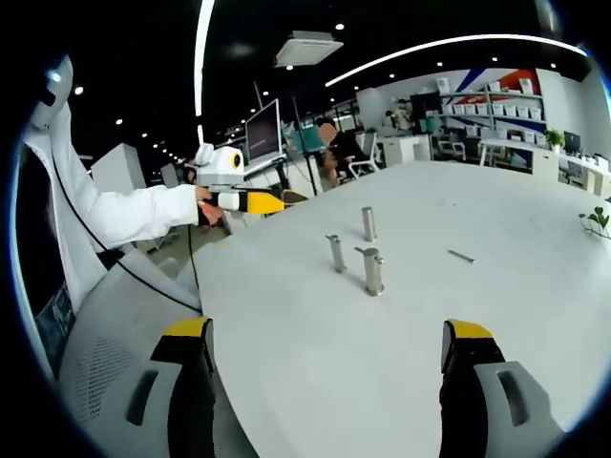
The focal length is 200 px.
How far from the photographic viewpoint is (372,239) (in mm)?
382

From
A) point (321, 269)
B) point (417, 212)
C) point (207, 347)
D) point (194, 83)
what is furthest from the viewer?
point (194, 83)

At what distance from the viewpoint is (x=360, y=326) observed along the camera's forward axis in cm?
21.7

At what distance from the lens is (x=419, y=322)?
0.196m

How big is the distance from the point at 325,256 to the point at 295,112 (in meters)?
2.021

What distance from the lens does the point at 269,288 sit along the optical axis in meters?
0.324

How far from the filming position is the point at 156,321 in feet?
0.659

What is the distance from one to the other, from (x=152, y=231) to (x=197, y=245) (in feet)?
10.441

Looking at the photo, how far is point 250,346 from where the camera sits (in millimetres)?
220

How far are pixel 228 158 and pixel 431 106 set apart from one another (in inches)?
187.74

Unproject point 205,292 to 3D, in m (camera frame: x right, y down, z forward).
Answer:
(-0.227, 0.119, 0.352)

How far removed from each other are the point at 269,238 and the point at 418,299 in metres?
0.390

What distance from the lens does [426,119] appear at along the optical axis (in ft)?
10.979

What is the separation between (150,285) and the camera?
0.234 meters

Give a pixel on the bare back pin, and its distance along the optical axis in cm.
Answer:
(368, 222), 36.9 cm

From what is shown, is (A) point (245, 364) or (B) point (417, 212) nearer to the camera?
(A) point (245, 364)

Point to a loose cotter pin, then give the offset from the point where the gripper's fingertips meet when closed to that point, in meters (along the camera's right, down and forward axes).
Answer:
(462, 255), offset (0.232, -0.026, 0.143)

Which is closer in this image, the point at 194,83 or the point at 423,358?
the point at 423,358

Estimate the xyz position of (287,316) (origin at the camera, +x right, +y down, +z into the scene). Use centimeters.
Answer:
(-4.1, 11.4, 25.9)
